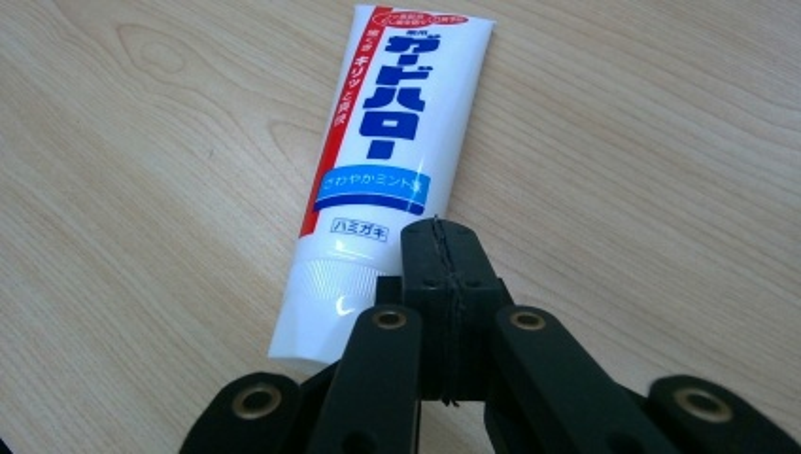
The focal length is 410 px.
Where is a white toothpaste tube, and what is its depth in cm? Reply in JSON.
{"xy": [416, 50], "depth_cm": 15.4}
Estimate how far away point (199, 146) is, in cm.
16.4
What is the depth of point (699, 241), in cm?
14.1
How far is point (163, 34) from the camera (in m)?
0.188
